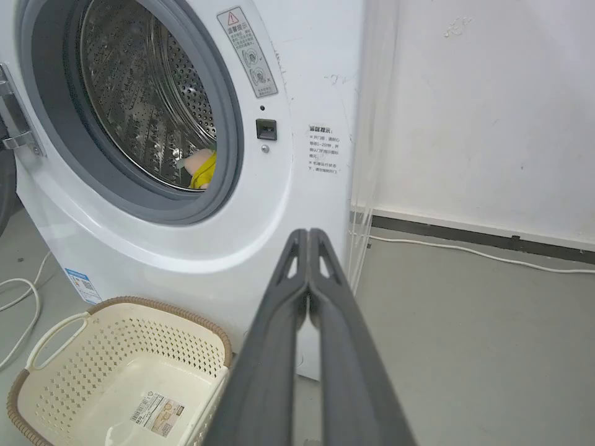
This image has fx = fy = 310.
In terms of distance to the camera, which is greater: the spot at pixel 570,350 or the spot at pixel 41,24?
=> the spot at pixel 570,350
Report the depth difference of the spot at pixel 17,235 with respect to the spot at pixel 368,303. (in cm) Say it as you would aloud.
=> twenty-nine centimetres
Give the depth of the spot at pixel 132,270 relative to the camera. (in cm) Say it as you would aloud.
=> fifty-six centimetres
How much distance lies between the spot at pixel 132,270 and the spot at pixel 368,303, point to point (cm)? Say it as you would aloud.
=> fifty-two centimetres
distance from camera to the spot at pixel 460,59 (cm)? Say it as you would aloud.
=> sixty-four centimetres
